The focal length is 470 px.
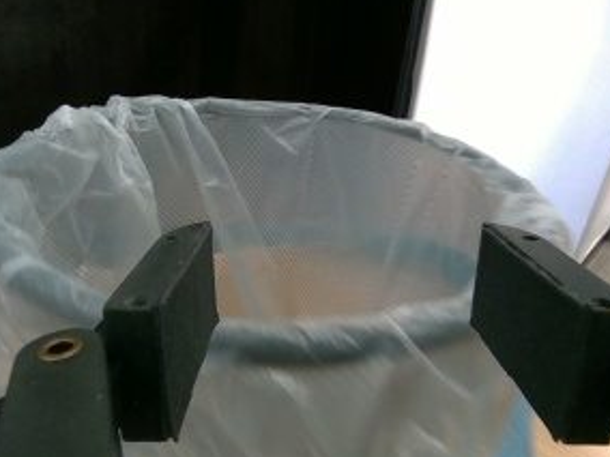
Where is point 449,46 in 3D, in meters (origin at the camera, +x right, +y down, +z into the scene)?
(0.478, -0.602, 1.534)

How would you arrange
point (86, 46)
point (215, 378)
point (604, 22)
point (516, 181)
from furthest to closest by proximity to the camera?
point (604, 22) > point (86, 46) > point (516, 181) > point (215, 378)

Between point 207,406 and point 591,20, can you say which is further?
point 591,20

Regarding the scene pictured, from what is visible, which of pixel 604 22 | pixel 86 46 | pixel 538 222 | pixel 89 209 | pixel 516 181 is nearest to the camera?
pixel 538 222

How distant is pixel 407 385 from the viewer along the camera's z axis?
4.52 inches

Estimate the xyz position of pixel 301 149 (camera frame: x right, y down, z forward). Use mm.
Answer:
(-2, -53, 311)

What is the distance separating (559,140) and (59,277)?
5.474ft

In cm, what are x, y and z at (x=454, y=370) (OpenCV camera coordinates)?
(3.9, 3.7, 12.3)

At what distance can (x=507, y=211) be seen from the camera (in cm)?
19.8

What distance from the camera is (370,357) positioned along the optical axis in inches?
4.46

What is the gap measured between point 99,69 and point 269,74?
1.561 ft

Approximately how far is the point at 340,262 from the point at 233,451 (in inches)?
8.21

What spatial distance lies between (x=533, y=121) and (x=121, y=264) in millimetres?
1559

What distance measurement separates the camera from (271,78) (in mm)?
1373

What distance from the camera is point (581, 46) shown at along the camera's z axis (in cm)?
138.0

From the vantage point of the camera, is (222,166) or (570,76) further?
(570,76)

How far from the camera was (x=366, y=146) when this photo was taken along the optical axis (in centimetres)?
30.1

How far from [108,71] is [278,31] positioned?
490 mm

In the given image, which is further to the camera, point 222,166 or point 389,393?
point 222,166

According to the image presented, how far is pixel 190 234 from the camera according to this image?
3.70 inches

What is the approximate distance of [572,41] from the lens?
1.39m

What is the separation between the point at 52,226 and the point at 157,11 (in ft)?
3.48

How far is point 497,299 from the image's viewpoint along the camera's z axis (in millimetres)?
92
